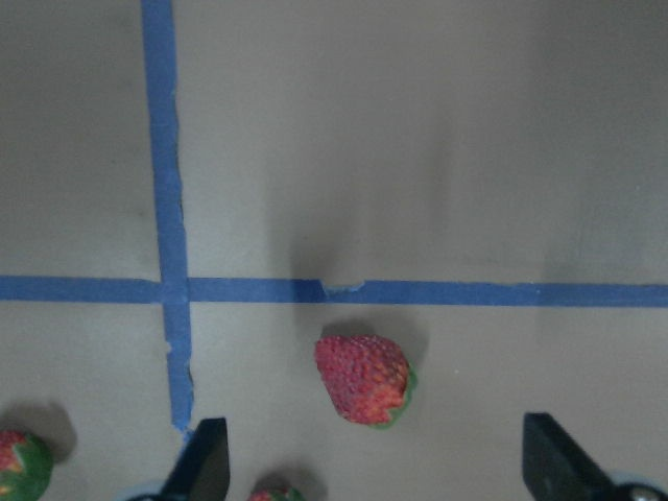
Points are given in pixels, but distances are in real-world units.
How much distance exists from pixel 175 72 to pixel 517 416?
0.614 ft

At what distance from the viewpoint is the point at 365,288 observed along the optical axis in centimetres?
18.2

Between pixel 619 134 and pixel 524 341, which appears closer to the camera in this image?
pixel 619 134

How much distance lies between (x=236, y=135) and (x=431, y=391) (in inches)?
4.97

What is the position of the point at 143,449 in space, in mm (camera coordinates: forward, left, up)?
(201, 80, -82)

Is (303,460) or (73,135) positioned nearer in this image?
(73,135)

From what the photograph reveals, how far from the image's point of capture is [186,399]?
19.4 centimetres

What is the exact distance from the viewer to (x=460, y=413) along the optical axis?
203 mm

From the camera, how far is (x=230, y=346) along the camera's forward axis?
187 mm

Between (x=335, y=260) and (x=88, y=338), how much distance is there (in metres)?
0.098

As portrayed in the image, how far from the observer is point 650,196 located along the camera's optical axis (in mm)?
175

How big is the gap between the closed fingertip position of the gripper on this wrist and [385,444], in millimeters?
53

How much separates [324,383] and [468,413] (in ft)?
0.224

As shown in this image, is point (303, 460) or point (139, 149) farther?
point (303, 460)

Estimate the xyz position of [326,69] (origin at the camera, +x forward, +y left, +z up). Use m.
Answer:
(0.156, 0.003, 0.059)

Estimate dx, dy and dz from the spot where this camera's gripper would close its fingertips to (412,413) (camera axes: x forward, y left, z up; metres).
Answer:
(0.042, -0.020, -0.010)

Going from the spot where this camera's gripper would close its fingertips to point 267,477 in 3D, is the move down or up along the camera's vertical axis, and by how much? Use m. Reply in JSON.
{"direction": "down", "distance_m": 0.040}

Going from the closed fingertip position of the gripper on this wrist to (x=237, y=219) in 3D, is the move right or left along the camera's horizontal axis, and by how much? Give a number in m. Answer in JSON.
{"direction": "left", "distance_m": 0.047}

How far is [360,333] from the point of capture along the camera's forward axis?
189 millimetres

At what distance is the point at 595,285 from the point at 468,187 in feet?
0.216

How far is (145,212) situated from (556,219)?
147 mm

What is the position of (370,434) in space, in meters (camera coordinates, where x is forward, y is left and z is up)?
(0.205, -0.015, -0.077)

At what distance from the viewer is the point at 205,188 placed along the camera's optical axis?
0.167 meters

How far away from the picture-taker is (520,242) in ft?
0.586

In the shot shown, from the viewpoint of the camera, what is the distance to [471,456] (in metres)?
0.211
